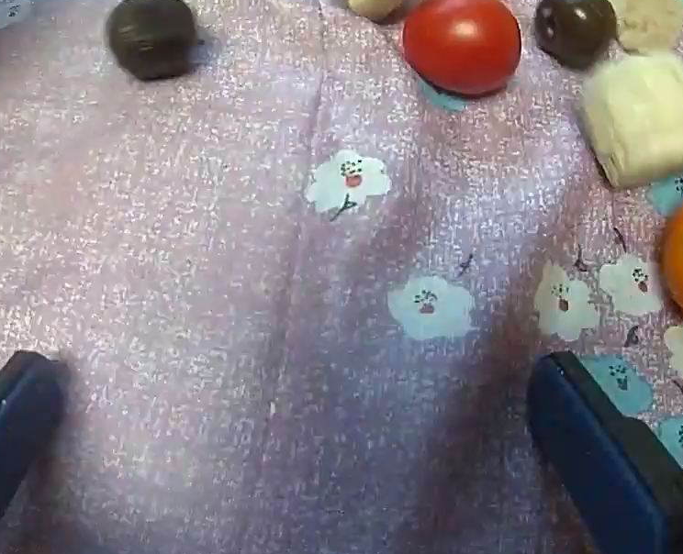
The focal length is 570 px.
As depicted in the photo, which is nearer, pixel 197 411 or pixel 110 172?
pixel 197 411

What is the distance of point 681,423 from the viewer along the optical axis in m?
0.115

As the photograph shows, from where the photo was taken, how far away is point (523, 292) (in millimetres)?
126

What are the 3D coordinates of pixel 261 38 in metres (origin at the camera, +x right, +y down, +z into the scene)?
(-0.023, -0.070, 0.154)

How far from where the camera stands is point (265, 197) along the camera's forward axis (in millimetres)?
132

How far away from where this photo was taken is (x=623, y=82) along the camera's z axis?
12.6 cm

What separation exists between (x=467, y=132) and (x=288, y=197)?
0.052m

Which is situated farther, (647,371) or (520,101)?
(520,101)

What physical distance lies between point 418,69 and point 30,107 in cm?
11.2

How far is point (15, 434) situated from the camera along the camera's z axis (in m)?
0.087

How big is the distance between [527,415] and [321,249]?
0.059 metres

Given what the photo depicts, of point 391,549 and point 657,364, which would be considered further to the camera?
point 657,364

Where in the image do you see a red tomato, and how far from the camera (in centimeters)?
(460,44), 13.5 centimeters

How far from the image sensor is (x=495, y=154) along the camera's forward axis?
142 millimetres

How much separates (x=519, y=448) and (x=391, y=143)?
0.262 feet

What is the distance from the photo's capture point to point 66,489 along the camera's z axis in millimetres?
100

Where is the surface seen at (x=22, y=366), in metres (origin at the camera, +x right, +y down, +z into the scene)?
(-0.061, 0.019, 0.097)

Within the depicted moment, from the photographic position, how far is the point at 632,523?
0.071m
